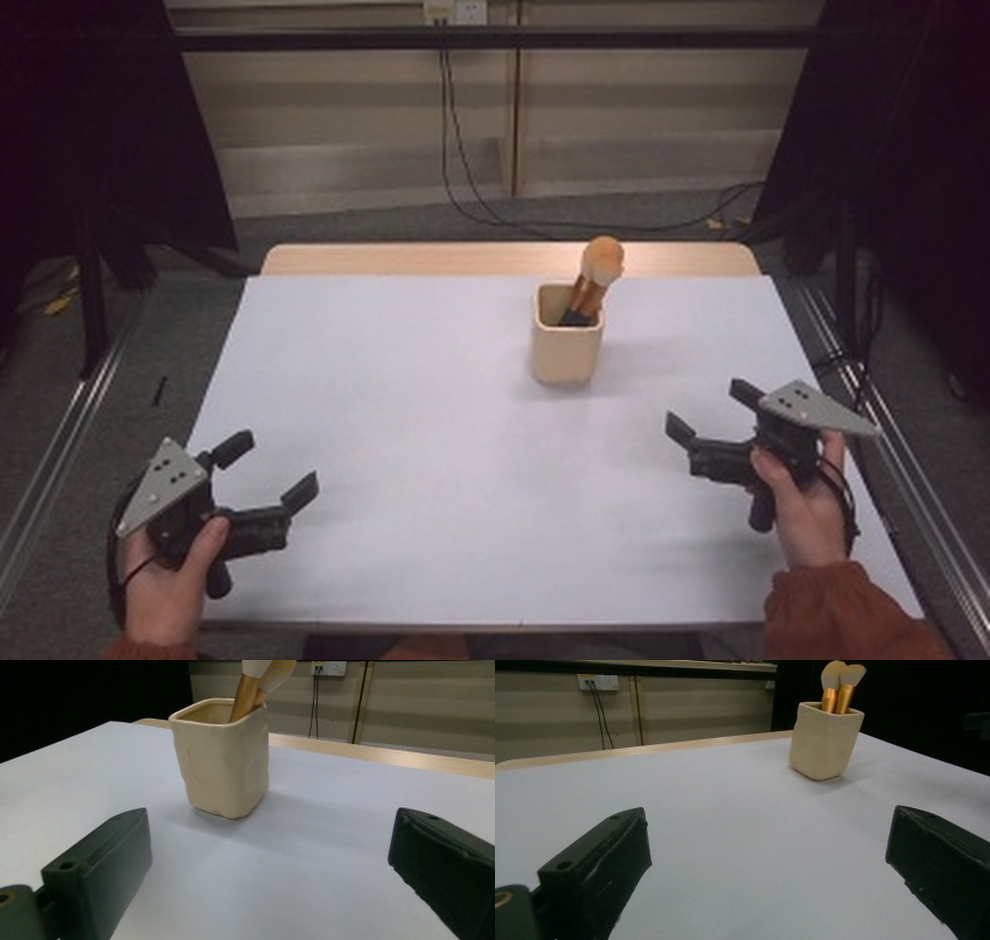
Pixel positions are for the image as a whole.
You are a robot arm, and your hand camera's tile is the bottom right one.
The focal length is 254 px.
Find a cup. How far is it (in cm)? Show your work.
Location: (824, 741)
Opposite edges: (816, 779), (830, 713)
Apparent span = sqrt((830 - 816)^2 + (779 - 713)^2) = 67 px
Actual span ≈ 10.1 cm
Depth = focal length * actual span / apparent span = 254 * 10.1 / 67 = 38.3 cm
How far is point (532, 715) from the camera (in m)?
1.151
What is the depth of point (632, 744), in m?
1.489
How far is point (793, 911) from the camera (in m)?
0.205
